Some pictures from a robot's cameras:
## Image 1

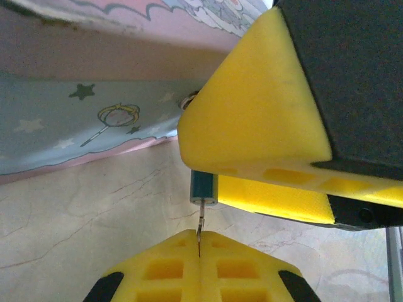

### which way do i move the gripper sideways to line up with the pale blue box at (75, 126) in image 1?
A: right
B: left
B

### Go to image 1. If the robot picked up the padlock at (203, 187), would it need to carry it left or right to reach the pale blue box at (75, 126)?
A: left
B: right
A

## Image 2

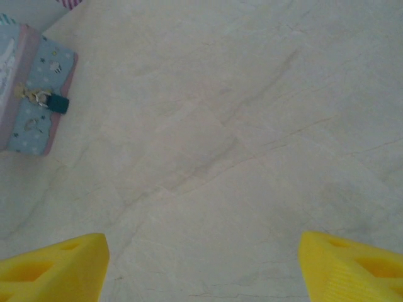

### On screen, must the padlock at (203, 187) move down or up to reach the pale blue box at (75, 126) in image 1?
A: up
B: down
A

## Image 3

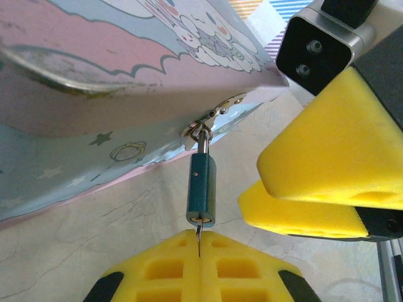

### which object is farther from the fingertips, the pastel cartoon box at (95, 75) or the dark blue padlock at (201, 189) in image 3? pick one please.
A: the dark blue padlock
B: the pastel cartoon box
B

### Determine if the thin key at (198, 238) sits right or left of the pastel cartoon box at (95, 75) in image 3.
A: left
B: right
B

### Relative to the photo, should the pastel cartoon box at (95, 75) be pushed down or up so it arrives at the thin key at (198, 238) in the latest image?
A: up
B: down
B

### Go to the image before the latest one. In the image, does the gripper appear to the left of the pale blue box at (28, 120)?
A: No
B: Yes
A

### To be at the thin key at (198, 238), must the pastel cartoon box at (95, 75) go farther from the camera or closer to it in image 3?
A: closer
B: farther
B

